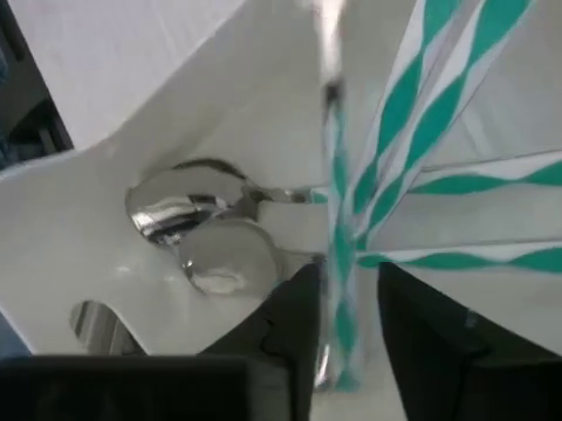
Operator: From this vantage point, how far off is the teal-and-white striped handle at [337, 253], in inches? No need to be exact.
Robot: Estimated at 5 in.
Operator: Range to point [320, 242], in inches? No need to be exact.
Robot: About 6 in from the camera.
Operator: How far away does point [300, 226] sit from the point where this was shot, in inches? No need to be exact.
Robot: I'd say 6 in.
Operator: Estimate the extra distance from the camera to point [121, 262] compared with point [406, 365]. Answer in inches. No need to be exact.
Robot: 3 in more distance.
